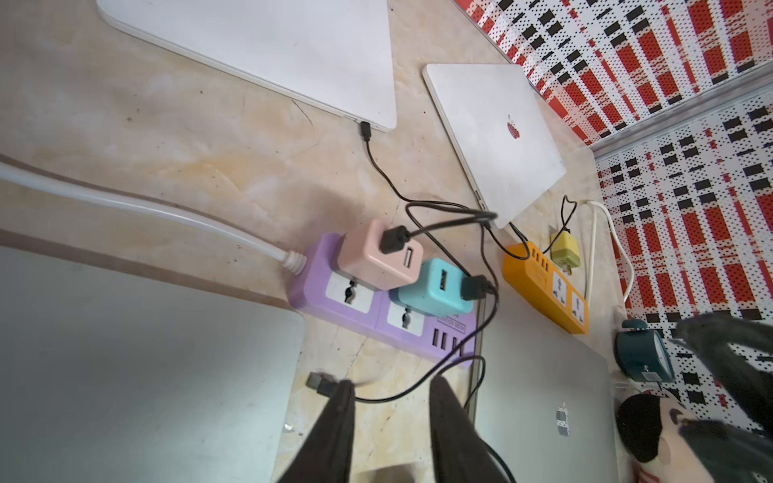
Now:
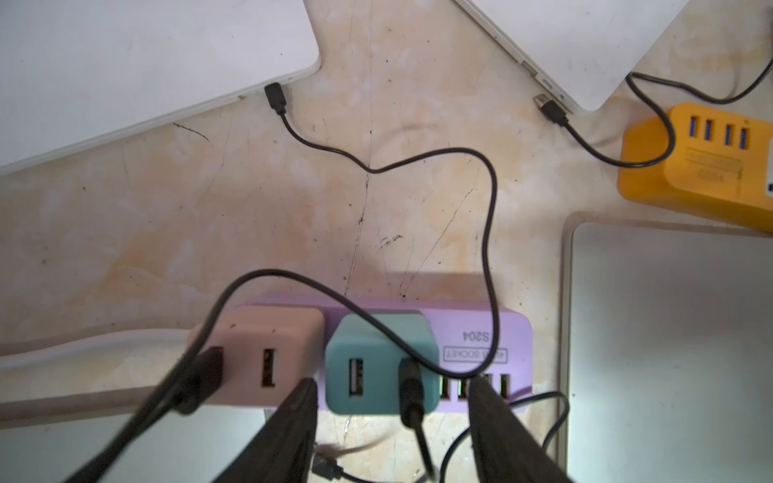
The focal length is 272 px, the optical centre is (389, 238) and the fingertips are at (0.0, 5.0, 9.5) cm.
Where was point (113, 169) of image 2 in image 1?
[233, 95]
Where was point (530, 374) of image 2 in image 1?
[473, 346]
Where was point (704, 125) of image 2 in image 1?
[536, 254]
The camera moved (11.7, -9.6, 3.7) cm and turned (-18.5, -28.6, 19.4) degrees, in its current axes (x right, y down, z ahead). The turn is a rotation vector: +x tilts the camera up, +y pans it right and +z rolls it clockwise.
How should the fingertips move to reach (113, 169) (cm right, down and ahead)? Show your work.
Same point in image 1: (233, 95)
Lens distortion: small
With the camera's turn undone = (233, 95) rotated by (18.5, 28.6, -19.4) degrees = (316, 46)
Parallax in x = 316 - 113 = 203 px
Pixels from centre = 316 - 389 = -73 px
Depth = (focal length * move right - pixels from centre * move ahead) / parallax = (272 * 11.7 - (-73) * 3.7) / 203 = (3182.4 - (-270.1)) / 203 = 3452.5 / 203 = 17.0 cm
Right of the camera ≈ -17.3 cm
Down from the camera ≈ -4.1 cm
From the fingertips = (right, down, depth) - fingertips = (-17.3, -4.1, 17.0) - (0.0, 5.0, 9.5) = (-17.3, -9.1, 7.5) cm
Between the fingers? no
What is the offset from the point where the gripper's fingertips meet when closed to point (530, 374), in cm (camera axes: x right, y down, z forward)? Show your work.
Same point in image 1: (473, 346)
Lens distortion: small
With the camera's turn undone = (473, 346) rotated by (18.5, 28.6, -19.4) degrees = (683, 203)
Parallax in y = 203 - 374 = -171 px
Pixels from centre = 203 - 238 = -35 px
Depth = (focal length * move down - pixels from centre * move ahead) / parallax = (272 * (-9.6) - (-35) * 3.7) / (-171) = (-2611.2 - (-129.5)) / (-171) = -2481.7 / (-171) = 14.5 cm
Right of the camera ≈ 7.5 cm
Down from the camera ≈ 6.8 cm
From the fingertips = (right, down, depth) - fingertips = (7.5, 6.8, 14.5) - (0.0, 5.0, 9.5) = (7.5, 1.8, 5.0) cm
Between the fingers? no
